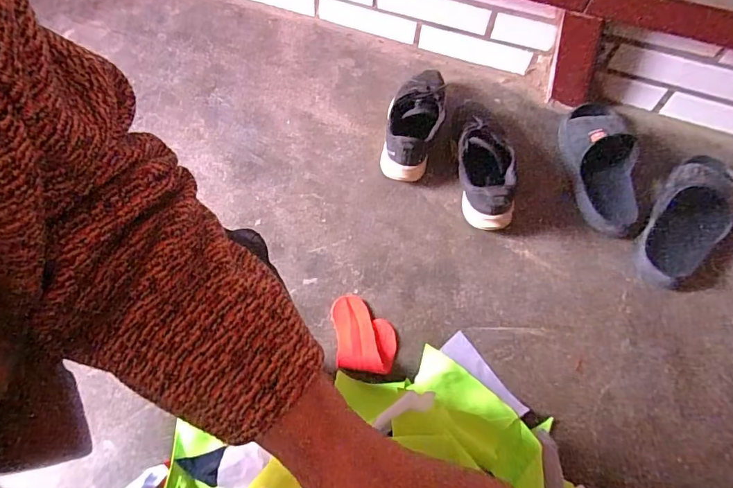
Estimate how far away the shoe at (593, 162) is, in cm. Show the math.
Edges: (597, 103), (598, 232)
Real size across the view ≈ 23.2 cm
Apparent size = √((598 − 597)² + (232 − 103)²) = 129 px
Focal length ≈ 460 px
Distance from the camera = focal length × real size / apparent size = 460 × 23.2 / 129 = 82.7 cm
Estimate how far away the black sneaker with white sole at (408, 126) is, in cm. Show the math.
Edges: (431, 69), (401, 182)
Real size across the view ≈ 22.5 cm
Apparent size = √((431 − 401)² + (182 − 69)²) = 117 px
Distance from the camera = focal length × real size / apparent size = 460 × 22.5 / 117 = 88.5 cm
